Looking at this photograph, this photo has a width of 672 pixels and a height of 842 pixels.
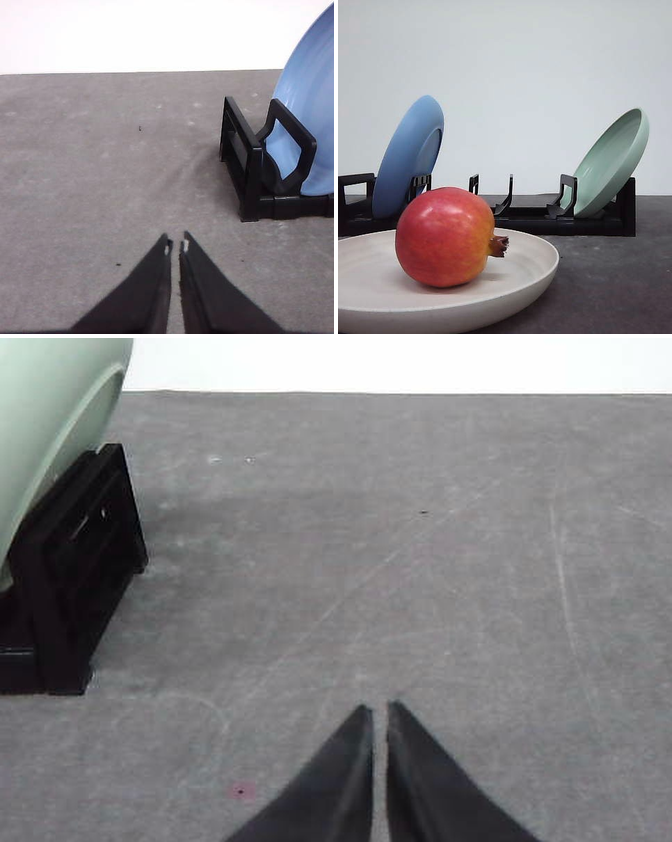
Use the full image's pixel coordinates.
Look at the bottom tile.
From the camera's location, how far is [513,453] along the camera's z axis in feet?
1.76

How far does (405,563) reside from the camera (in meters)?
0.39

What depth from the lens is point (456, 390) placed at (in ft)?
2.23

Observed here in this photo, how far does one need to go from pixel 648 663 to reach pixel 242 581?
226mm

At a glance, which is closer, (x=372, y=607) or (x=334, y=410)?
(x=372, y=607)

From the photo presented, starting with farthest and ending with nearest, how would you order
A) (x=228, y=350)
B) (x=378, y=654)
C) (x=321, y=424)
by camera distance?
(x=228, y=350) > (x=321, y=424) > (x=378, y=654)

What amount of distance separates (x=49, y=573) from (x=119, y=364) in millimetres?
97

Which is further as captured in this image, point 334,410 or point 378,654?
point 334,410

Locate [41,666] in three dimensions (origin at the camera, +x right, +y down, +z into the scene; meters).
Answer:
(-0.131, 0.034, 0.293)

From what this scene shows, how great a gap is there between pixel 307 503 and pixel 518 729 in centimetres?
24.4

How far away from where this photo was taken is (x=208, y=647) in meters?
0.33

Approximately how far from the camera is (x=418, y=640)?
326 mm

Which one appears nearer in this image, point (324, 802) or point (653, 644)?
point (324, 802)

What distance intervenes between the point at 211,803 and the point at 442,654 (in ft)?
0.43

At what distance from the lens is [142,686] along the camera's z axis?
0.994ft

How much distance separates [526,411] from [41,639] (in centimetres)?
51.0

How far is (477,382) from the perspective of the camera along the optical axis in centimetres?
67.2

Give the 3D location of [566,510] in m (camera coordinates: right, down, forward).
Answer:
(0.166, -0.057, 0.444)

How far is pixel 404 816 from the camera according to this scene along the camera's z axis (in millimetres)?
93

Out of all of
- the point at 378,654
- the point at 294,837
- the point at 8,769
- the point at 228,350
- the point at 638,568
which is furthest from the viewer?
the point at 228,350

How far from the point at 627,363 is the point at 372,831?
61.4 cm

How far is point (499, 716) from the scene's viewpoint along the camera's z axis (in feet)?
0.92

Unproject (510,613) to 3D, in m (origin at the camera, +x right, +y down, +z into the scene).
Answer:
(0.097, 0.013, 0.344)
